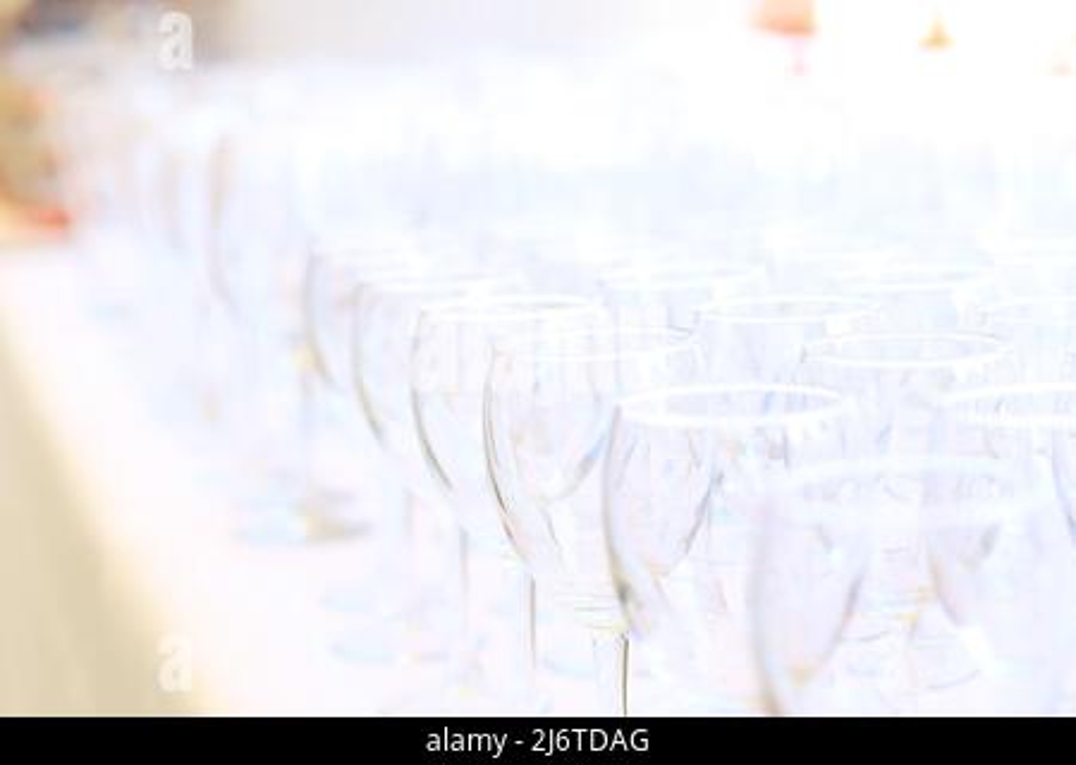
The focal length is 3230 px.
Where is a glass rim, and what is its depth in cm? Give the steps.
Pixel: (905, 469)
Edges: (771, 491), (1043, 488)
Span in pixels = √((1043 − 771)² + (491 − 488)²) = 272 px
True span ≈ 7.6 cm
Distance from the camera = focal length × true span ÷ span in pixels = 3230 × 7.6 ÷ 272 = 90.2 cm
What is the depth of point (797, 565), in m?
0.885
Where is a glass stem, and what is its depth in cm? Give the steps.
Pixel: (465, 613)
Edges: (462, 529), (467, 684)
Span in pixels = √((467 − 462)² + (684 − 529)²) = 155 px
True span ≈ 6.2 cm
Distance from the camera = focal length × true span ÷ span in pixels = 3230 × 6.2 ÷ 155 = 129.2 cm
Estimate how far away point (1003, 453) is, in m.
0.947
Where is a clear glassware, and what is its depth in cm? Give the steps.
Pixel: (465, 462)
Edges: (474, 300), (493, 696)
Span in pixels = √((493 − 474)² + (696 − 300)²) = 396 px
True span ≈ 14.3 cm
Distance from the camera = focal length × true span ÷ span in pixels = 3230 × 14.3 ÷ 396 = 116.6 cm
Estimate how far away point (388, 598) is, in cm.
144.0
